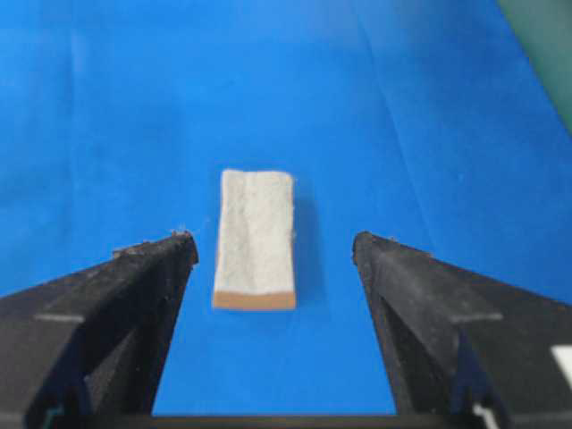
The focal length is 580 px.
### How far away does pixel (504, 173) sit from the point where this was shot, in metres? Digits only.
0.483

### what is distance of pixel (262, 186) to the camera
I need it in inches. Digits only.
17.4

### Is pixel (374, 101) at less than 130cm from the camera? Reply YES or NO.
YES

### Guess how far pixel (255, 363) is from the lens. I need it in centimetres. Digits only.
38.6

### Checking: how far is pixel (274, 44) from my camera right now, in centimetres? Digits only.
56.3

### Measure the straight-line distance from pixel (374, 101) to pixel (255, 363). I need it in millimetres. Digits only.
266

